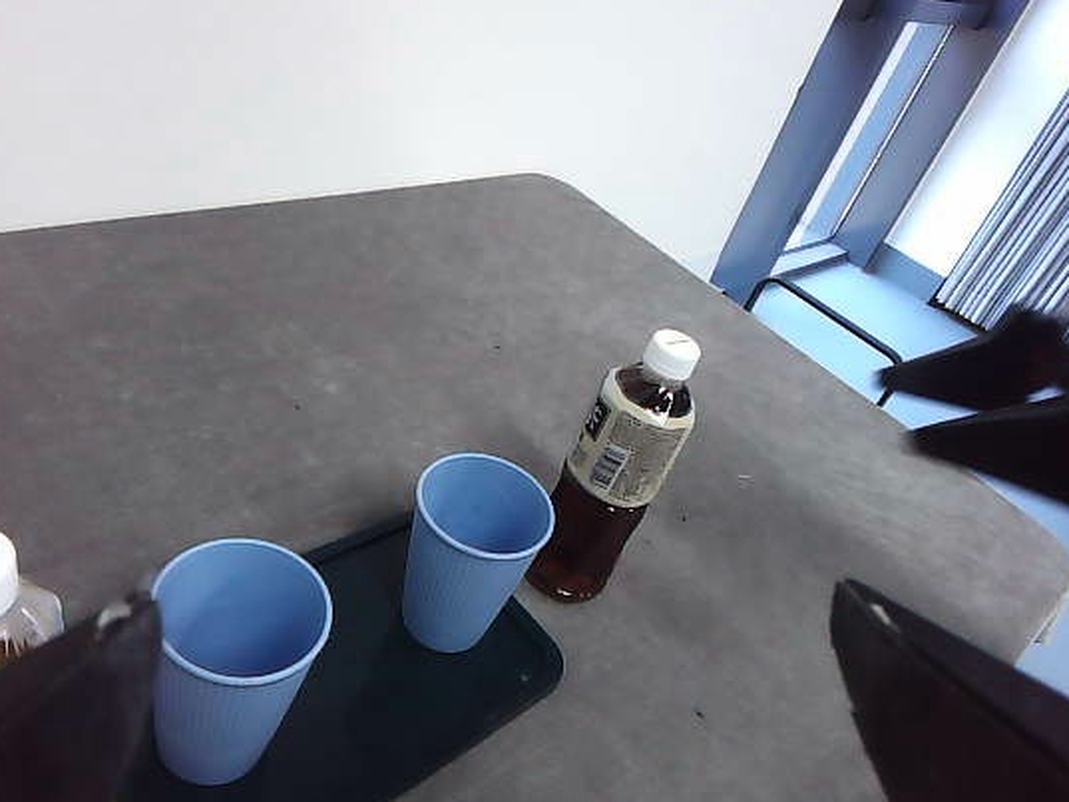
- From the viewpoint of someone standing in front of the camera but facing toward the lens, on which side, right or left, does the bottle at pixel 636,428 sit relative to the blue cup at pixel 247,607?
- left
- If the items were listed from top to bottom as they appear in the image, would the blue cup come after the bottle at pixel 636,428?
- yes
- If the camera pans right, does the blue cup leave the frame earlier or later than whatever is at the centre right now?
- earlier
